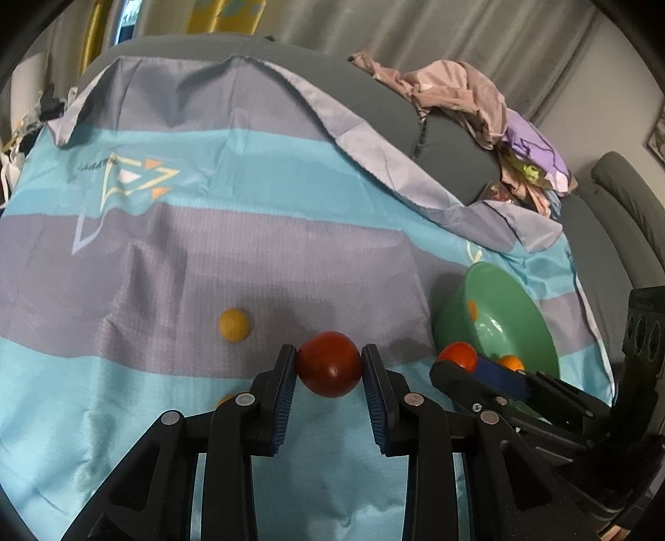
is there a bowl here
Yes.
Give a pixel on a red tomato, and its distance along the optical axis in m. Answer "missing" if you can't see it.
(328, 363), 0.11 m
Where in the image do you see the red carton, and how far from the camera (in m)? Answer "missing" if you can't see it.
missing
